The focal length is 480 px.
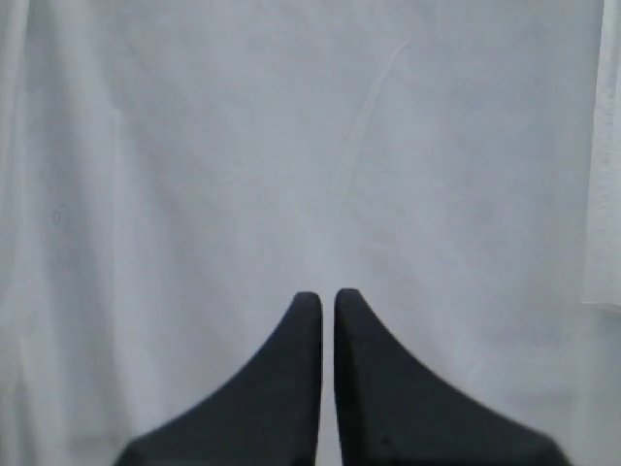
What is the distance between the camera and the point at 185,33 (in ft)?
2.066

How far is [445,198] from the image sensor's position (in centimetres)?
66.2

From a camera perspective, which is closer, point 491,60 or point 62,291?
point 491,60

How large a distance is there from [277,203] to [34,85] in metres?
0.357

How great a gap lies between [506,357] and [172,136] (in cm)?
56.3

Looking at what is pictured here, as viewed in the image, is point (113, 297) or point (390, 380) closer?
point (390, 380)

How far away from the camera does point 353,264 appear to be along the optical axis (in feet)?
2.234

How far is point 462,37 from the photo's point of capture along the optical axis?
2.059ft

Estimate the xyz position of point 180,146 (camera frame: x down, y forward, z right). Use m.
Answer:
(-0.092, 0.659, -0.176)

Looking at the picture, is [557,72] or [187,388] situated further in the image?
[187,388]

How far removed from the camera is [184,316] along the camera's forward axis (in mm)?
717

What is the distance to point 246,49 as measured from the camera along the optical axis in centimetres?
63.2

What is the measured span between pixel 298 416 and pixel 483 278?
66.4cm

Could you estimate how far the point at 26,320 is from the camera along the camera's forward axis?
27.63 inches

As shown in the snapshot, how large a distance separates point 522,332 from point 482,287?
86 millimetres

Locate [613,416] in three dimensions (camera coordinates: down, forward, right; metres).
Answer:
(0.290, 0.688, 0.435)

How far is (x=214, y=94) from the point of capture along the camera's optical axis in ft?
2.108

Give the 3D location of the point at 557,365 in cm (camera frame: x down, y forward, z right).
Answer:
(21.6, 68.7, 35.3)

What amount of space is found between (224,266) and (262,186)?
13.0cm

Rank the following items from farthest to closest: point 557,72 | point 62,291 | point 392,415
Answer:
1. point 62,291
2. point 557,72
3. point 392,415

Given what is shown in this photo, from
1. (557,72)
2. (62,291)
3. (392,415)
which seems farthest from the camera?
(62,291)

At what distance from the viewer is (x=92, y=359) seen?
72.1 centimetres

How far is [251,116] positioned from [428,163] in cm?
24.9
